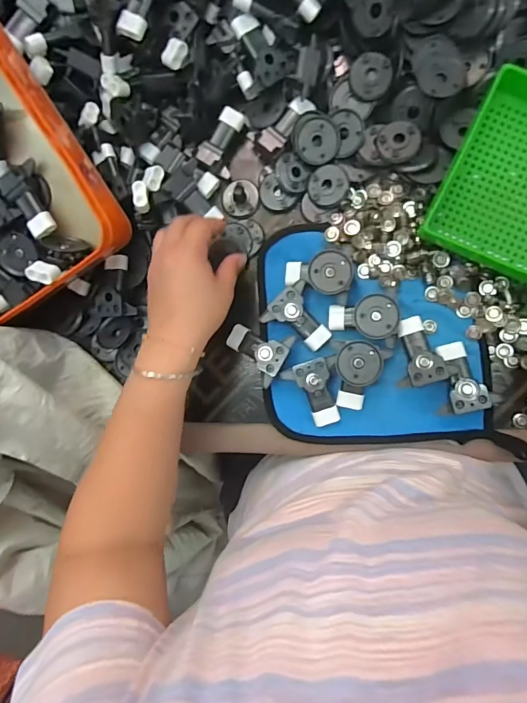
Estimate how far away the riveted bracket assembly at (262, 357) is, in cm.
41.1
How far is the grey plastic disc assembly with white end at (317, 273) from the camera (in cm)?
40.1
